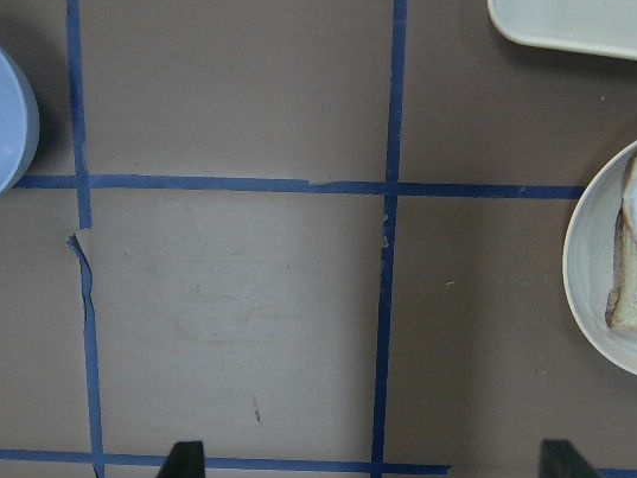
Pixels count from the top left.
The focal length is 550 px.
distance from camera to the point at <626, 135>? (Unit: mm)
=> The camera is 414 mm from the point at <626, 135>.
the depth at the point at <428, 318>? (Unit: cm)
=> 44 cm.
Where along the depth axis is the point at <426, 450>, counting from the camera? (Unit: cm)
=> I'd estimate 46 cm.
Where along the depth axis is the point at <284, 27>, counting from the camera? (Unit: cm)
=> The point at <284, 27> sits about 41 cm away.
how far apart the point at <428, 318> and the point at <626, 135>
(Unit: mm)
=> It's about 203 mm.
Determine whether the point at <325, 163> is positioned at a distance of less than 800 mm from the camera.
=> Yes
